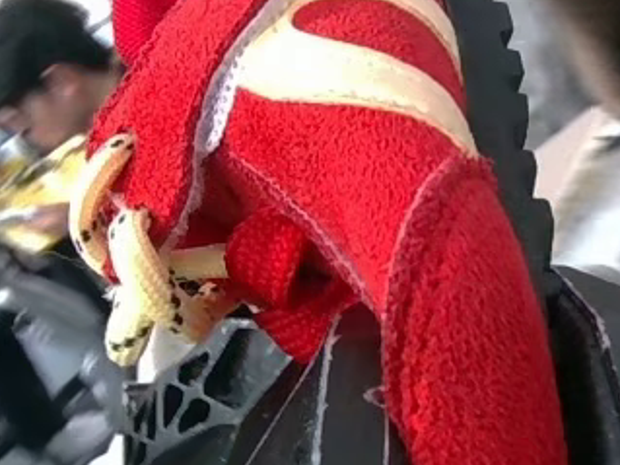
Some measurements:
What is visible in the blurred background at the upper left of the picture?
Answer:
A person with dark hair or headwear
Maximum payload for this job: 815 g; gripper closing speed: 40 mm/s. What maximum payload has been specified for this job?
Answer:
815 g
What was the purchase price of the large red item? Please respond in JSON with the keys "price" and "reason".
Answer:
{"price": null, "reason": "The purchase price cannot be determined from the photo."}
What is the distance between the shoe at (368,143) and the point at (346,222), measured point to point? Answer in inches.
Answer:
~0.3 inches
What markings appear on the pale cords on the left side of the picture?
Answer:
Small black spots
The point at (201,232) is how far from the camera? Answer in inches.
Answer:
~3.7 inches
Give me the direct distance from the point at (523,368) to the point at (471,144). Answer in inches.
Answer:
~1.2 inches
